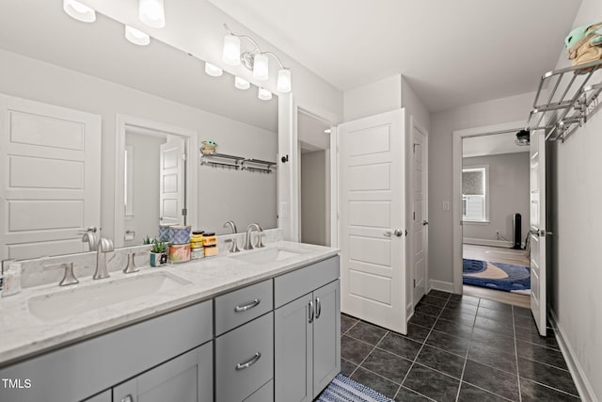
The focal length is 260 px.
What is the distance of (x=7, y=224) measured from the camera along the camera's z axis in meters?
0.98

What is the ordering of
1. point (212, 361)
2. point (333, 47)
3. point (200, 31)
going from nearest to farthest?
point (212, 361)
point (200, 31)
point (333, 47)

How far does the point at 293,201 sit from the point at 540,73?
8.71 ft

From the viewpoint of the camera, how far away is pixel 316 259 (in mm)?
1584

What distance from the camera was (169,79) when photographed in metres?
1.46

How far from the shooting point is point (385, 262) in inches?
98.2

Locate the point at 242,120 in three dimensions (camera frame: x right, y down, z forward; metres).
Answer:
(-0.42, -0.58, 1.88)

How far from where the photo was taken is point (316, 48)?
212 centimetres

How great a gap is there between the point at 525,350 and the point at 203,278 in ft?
8.31

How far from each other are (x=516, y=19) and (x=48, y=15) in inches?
103

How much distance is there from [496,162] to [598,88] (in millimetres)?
6532

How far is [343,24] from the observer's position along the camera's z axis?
6.01 feet

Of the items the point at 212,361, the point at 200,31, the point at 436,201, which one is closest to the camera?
the point at 212,361

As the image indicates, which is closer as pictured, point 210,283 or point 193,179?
point 210,283

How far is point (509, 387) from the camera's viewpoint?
1688 mm

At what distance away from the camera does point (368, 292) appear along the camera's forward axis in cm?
263

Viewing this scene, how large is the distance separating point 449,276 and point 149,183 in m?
3.56

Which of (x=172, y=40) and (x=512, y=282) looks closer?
(x=172, y=40)

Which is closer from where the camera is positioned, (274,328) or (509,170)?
(274,328)

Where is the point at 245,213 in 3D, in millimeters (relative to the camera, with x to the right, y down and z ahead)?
(-400, 89, 1906)

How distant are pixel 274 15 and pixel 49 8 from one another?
116 cm

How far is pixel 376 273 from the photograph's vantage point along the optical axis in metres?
2.56

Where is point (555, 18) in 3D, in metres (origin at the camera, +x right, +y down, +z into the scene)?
(1.69, -1.21, 1.75)
